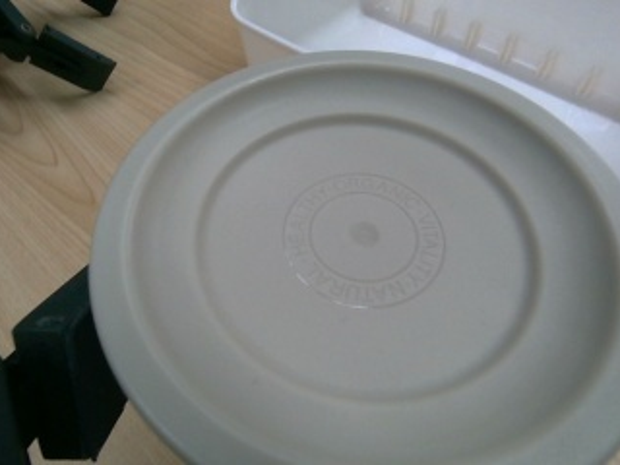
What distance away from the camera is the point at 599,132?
8.97 inches

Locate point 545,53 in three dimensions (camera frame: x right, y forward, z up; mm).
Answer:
(137, 244, 104)

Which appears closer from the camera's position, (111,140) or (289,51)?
(289,51)

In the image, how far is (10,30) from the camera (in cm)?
21.4

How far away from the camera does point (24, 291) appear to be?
0.587 ft

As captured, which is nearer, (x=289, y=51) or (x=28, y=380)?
(x=28, y=380)

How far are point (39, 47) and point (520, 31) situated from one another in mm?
272

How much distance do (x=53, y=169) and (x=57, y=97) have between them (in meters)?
0.064

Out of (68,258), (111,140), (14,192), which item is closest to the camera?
(68,258)

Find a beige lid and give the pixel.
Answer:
(371,241)

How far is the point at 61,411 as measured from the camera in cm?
6.5

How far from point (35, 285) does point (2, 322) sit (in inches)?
0.73

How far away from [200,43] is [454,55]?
0.170 meters

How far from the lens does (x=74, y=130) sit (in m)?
0.239

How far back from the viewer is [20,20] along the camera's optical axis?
0.218m

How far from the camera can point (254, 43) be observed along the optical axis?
8.28 inches

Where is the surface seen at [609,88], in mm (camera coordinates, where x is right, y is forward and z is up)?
(166, 233, 80)

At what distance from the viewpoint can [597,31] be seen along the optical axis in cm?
22.4
